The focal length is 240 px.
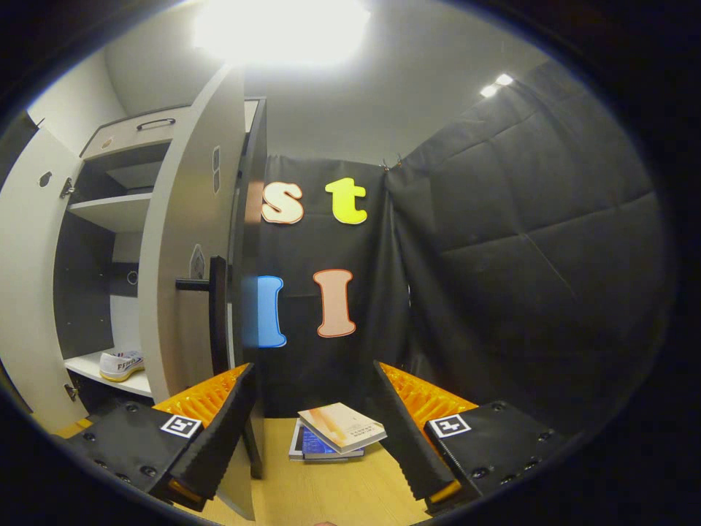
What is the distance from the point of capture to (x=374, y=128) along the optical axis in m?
1.194

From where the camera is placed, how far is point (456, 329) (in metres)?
0.753

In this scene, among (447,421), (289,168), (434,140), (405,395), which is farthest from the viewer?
(289,168)

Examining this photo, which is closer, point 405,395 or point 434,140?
point 405,395

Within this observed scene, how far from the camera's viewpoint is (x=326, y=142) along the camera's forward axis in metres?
1.151

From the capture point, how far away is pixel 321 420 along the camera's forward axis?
590mm

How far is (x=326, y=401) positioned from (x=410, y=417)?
101.4cm

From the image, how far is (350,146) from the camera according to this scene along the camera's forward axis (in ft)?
3.891

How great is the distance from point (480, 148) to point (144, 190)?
115.1cm

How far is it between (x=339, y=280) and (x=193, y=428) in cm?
95.6

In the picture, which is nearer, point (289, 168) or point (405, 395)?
point (405, 395)

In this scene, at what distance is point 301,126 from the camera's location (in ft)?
3.648

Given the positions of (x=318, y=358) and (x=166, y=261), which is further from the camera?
(x=318, y=358)

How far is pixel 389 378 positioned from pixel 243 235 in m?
0.326

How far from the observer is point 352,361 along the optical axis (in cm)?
95.1

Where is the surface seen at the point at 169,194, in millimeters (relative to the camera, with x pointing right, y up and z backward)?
(-114, 52, -111)

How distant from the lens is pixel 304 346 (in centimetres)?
88.8

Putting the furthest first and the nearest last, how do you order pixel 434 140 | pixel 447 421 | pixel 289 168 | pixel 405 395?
pixel 289 168 > pixel 434 140 > pixel 405 395 > pixel 447 421

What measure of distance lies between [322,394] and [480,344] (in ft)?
2.261

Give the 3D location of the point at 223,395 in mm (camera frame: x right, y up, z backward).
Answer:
(-62, -77, -87)

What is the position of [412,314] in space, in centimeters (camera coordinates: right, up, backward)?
(29.0, -26.1, -101.9)

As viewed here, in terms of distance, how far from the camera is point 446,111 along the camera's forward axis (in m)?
0.994

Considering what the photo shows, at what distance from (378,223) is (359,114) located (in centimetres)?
79.3
